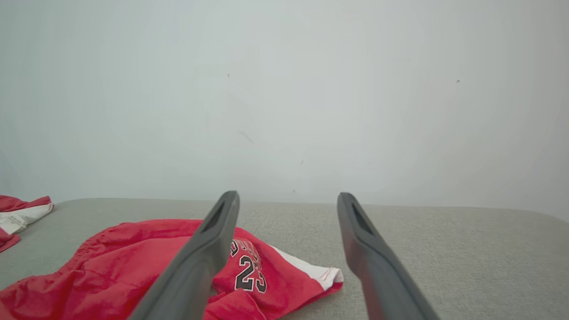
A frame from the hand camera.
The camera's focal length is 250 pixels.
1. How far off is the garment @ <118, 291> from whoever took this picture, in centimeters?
about 22.4 cm
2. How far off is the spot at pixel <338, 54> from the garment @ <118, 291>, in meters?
about 0.596 m
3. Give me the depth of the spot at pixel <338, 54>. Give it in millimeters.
about 598 mm
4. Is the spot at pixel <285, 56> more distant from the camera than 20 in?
yes
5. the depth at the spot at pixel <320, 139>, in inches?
about 26.5 in
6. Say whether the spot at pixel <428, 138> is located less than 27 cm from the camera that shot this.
no
